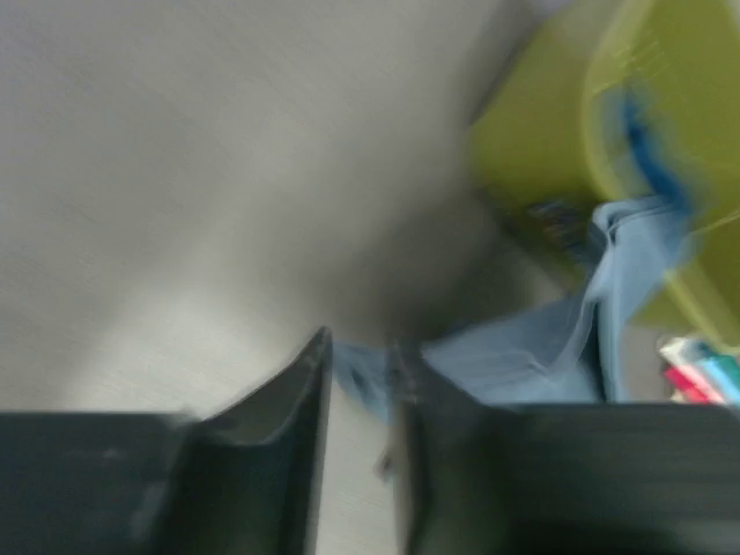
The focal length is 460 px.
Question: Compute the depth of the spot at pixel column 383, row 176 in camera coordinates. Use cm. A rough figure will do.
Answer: 42 cm

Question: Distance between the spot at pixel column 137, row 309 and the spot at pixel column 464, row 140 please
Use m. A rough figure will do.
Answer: 0.34 m

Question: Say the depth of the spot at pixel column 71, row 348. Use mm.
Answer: 307 mm

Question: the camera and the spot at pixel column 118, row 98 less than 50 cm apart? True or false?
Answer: true

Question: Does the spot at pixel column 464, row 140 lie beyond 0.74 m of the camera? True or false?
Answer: false

